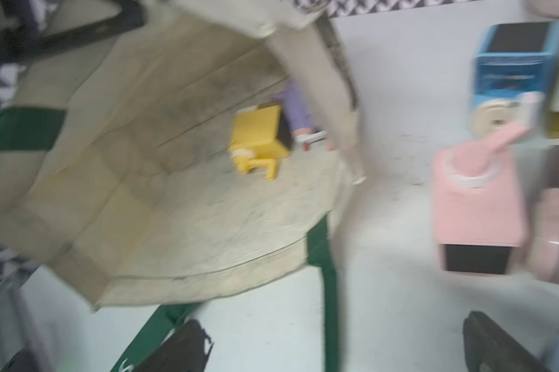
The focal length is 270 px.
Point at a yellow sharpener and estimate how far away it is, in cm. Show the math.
Pixel: (260, 141)
Edge pixels: (256, 167), (268, 103)
Size in pixels = sqrt((268 - 256)**2 + (167 - 103)**2) = 65 px
Actual size ~ 7.8 cm
Depth = focal length * actual size / size in pixels = 270 * 7.8 / 65 = 32.4 cm
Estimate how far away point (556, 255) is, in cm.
16.3
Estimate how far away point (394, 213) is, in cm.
26.5
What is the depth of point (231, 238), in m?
0.31
